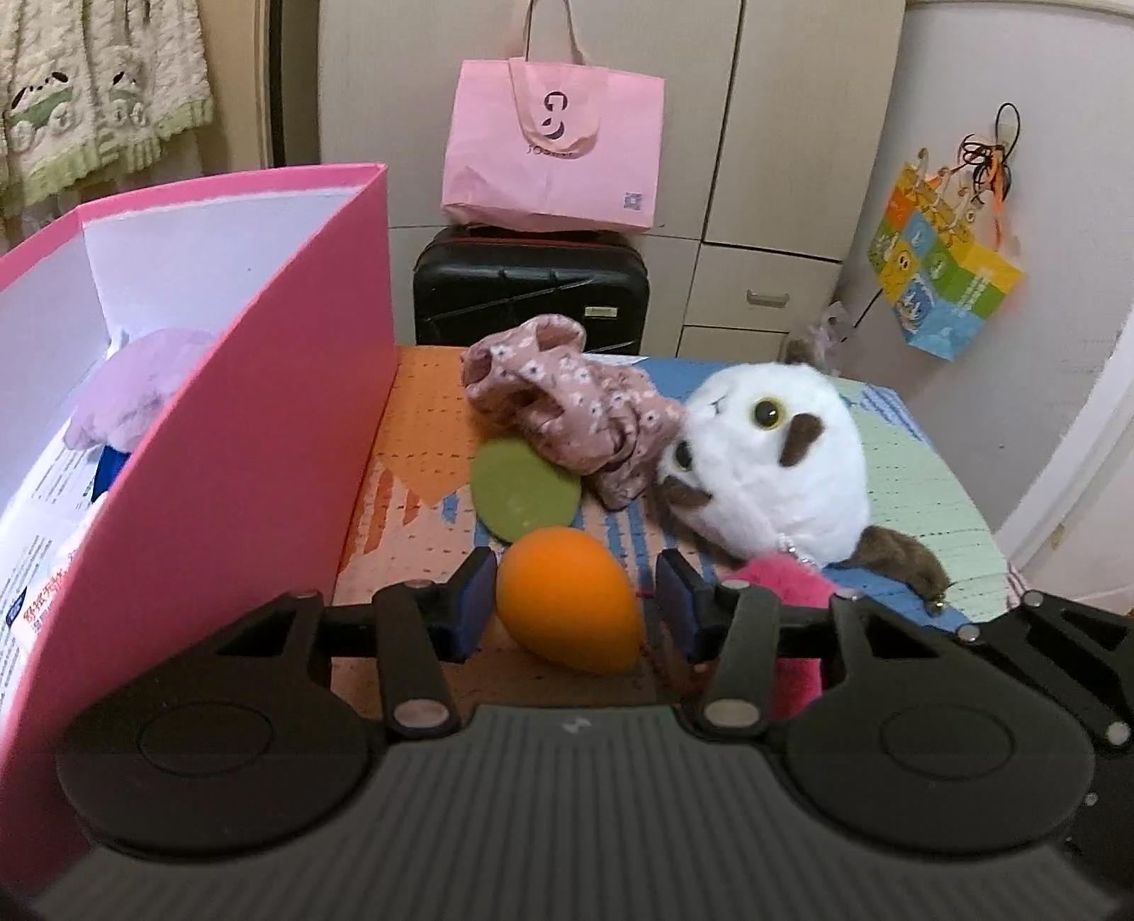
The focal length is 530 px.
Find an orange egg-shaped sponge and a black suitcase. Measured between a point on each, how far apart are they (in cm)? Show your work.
Orange egg-shaped sponge: pixel (565, 596), depth ≈ 13.3 cm
Black suitcase: pixel (478, 279), depth ≈ 71.5 cm
Offset across the image ≈ 29.4 cm
Depth offset = 71.5 - 13.3 = 58.2 cm
Distance = sqrt(offset across the image^2 + depth offset^2) = sqrt(29.4^2 + 58.2^2) = 65.2 cm
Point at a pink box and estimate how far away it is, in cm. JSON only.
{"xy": [230, 509], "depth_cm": 9.4}
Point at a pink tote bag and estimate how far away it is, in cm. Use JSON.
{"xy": [549, 148], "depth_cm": 68.7}
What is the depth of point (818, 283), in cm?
101.8
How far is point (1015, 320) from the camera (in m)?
0.537
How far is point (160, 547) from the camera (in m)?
0.067
